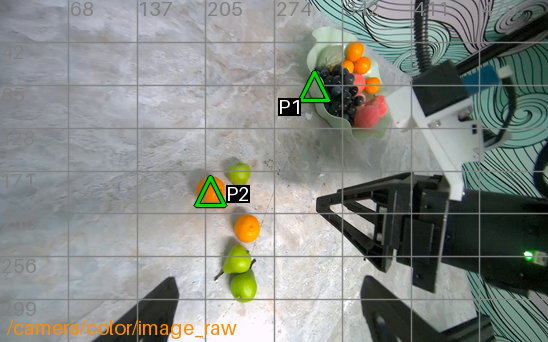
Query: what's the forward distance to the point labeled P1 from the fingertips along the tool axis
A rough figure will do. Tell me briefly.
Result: About 311 mm along the axis.
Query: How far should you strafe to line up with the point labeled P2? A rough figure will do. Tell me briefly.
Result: It comes to 67 mm left.
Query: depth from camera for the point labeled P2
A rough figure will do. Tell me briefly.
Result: 222 mm or so.
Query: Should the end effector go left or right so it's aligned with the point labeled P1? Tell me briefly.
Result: From what I can see, right.
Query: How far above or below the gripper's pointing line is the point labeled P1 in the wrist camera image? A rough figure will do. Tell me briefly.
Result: Estimate: 68 mm up.
